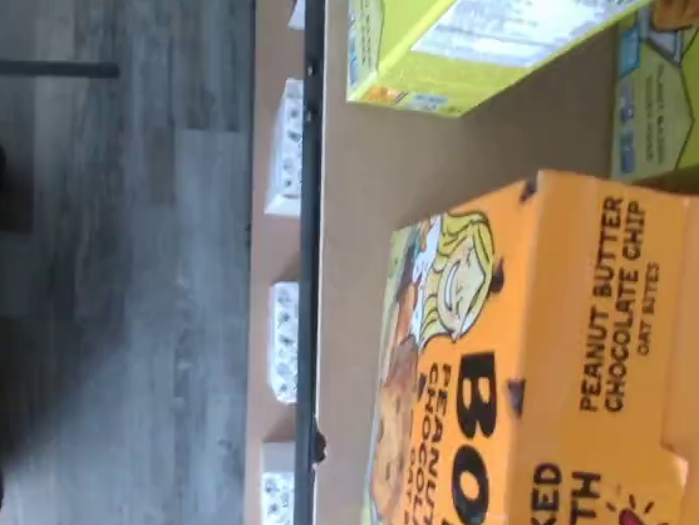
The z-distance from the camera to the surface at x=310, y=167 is 329 millimeters.
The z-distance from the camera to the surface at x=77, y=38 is 995 millimeters.
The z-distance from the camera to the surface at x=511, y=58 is 239 millimeters.
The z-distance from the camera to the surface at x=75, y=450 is 963 millimeters.
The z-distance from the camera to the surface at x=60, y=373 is 967 millimeters.
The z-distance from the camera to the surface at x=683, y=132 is 277 millimeters.
